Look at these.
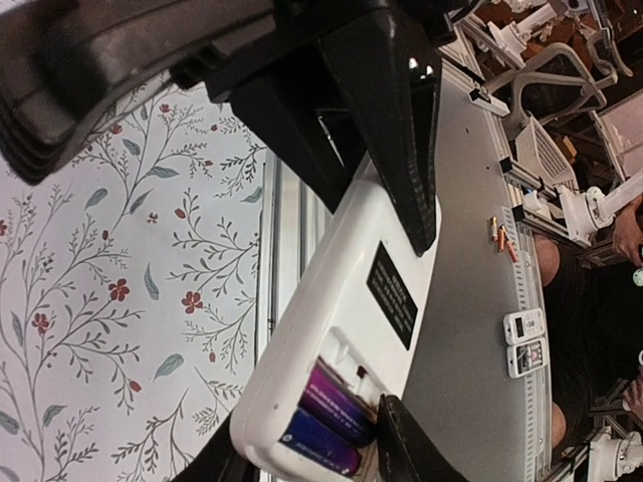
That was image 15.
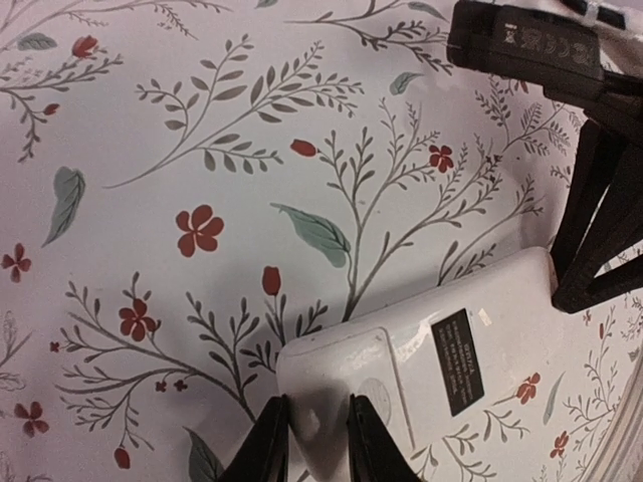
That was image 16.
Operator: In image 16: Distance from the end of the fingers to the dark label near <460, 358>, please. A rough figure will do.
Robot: 53mm
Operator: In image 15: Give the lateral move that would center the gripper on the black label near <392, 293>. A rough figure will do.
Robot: Right 21mm
